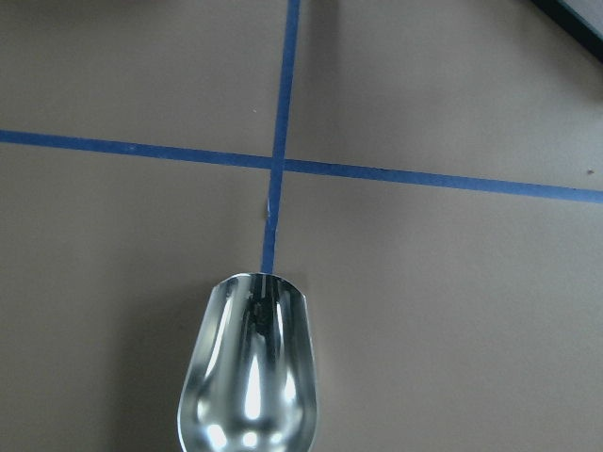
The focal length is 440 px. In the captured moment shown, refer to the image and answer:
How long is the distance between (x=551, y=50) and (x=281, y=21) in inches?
9.29

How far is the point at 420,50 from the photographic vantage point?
37.8cm

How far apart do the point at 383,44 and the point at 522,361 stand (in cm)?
29.0

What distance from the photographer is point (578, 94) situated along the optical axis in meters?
0.373

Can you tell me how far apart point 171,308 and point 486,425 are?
27.2 centimetres

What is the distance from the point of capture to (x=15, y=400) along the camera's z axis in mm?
357

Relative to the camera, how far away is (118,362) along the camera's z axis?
1.174 ft

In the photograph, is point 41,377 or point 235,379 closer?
point 235,379

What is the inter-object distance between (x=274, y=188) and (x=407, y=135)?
12.2cm

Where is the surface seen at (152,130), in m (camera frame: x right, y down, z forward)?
(-0.129, -0.081, 0.374)

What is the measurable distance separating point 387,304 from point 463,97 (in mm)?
188

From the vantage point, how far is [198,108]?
14.78 inches

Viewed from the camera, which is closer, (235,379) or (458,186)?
(235,379)

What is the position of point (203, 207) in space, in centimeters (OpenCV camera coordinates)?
(-8.3, -1.4, 36.8)

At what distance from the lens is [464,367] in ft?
1.160

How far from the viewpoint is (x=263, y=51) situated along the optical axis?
0.379m

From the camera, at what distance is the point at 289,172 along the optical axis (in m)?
0.369

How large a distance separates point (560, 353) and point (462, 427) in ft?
0.328

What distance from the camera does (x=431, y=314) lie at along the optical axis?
358mm

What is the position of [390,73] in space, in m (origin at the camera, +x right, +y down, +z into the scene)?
(0.076, -0.130, 0.376)
